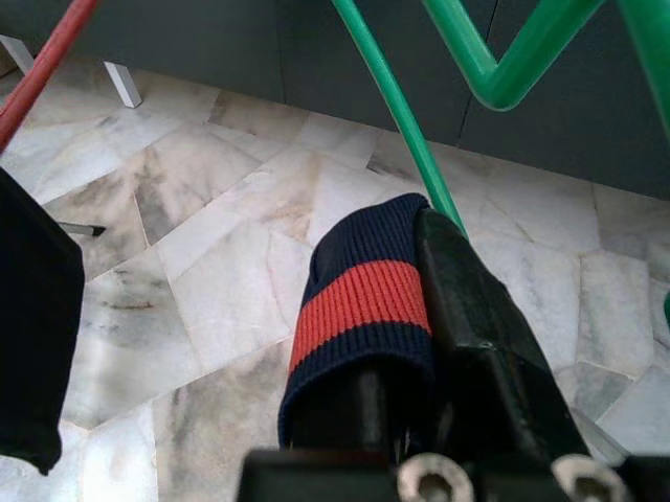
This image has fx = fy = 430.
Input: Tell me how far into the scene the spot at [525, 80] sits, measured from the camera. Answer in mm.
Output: 88 mm from the camera.
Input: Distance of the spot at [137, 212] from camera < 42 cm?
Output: No.
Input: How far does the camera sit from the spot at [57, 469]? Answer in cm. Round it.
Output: 68 cm, roughly.
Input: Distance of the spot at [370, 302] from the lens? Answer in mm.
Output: I'd estimate 60 mm.
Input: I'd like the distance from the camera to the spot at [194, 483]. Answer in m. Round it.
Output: Around 0.67 m.
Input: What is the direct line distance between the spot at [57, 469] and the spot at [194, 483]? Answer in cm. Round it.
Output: Looks like 23 cm.
